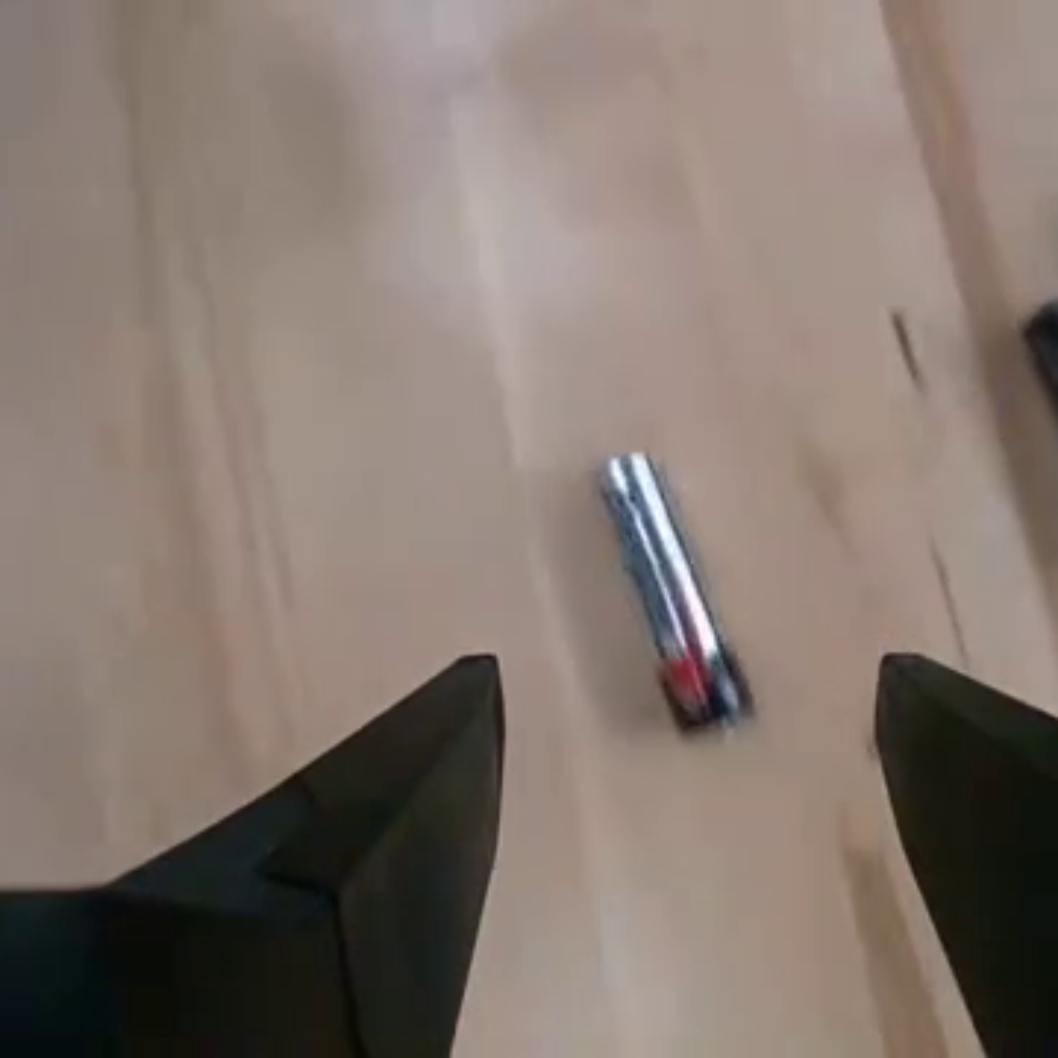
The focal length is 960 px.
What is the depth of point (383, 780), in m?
0.072
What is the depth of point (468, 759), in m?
0.084
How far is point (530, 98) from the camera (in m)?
0.193
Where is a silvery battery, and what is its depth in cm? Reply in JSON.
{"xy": [677, 589], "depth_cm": 16.3}
